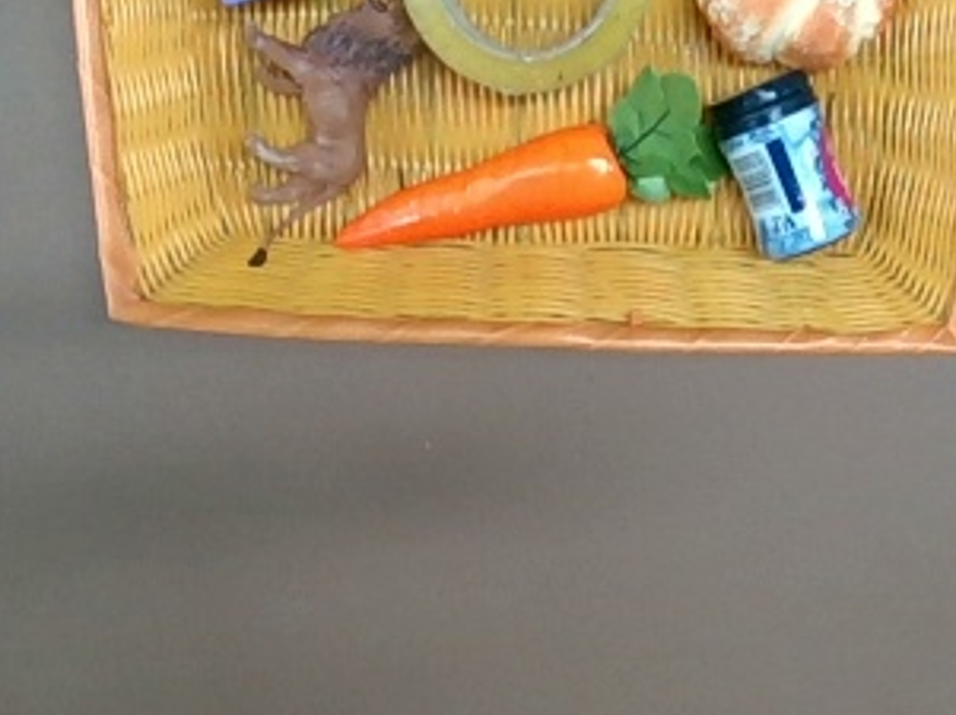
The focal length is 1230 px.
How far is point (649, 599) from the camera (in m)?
0.630
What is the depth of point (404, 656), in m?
0.636
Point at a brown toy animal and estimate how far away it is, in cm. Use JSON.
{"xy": [366, 42], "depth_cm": 56.4}
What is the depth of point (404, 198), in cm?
58.5
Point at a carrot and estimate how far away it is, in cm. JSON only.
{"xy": [655, 154], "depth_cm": 55.7}
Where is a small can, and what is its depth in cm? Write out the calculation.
Position in the image: (770, 131)
Edges: (754, 89), (820, 247)
Size in the image = sqrt((820 - 754)^2 + (247 - 89)^2) = 171 px
Real size ≈ 7.7 cm
Distance from the camera = focal length * real size / size in the image = 1230 * 7.7 / 171 = 55.4 cm
